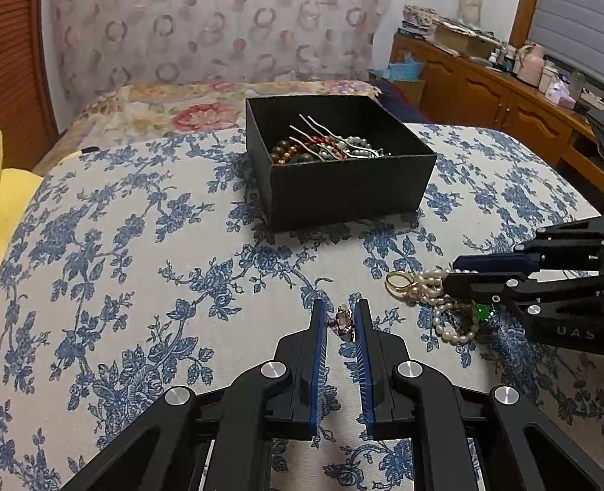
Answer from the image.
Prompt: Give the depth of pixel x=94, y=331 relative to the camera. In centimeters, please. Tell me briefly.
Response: About 15.8 cm.

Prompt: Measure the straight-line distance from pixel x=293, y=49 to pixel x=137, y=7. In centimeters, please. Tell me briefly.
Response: 110.6 cm

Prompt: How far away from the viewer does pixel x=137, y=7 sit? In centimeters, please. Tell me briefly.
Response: About 129.6 cm from the camera.

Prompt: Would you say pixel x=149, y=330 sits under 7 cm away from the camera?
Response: No

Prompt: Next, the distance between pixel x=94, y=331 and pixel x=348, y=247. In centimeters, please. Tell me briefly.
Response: Roughly 18.2 cm.

